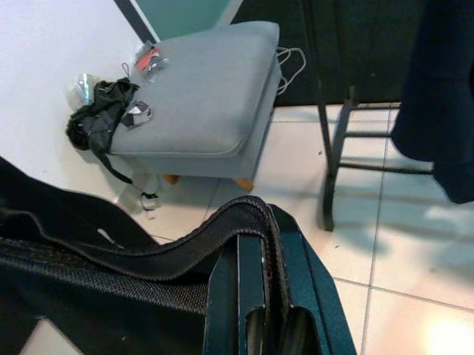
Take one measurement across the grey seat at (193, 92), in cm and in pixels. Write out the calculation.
True size ~ 48.3 cm
Edge pixels: (134, 77), (270, 112)
Size in the image = sqrt((270 - 134)**2 + (112 - 77)**2) = 140 px
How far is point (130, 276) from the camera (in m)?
0.122
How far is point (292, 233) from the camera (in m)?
0.088
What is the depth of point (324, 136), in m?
0.700
